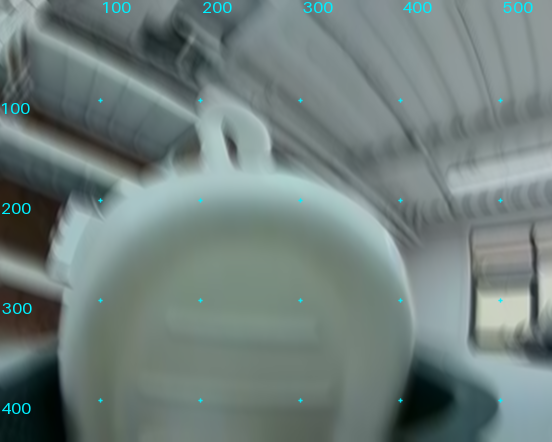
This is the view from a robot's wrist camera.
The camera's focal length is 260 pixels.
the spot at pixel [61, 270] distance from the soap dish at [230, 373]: 87 centimetres
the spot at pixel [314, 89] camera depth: 208 centimetres
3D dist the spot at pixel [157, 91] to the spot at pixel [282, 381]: 113 centimetres
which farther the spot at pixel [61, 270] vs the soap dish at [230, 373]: the spot at pixel [61, 270]
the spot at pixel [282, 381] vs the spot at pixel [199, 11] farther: the spot at pixel [199, 11]
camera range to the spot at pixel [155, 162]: 149 centimetres
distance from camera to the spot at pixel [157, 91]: 92 centimetres
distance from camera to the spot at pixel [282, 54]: 178 centimetres
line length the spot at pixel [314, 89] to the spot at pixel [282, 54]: 42 centimetres
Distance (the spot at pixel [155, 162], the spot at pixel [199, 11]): 111 centimetres
